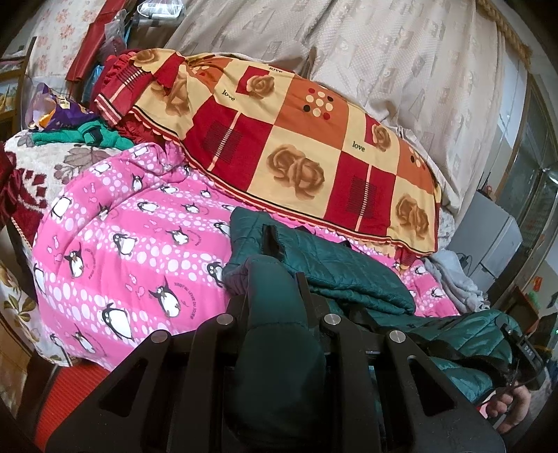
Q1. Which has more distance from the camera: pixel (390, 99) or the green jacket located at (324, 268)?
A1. Pixel (390, 99).

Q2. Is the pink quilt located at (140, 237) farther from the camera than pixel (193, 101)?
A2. No.

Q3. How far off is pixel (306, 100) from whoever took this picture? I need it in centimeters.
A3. 70.7 centimeters.

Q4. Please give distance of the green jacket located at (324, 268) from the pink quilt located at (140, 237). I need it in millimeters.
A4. 326 millimeters.

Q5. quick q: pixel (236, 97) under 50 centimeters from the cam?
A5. No.

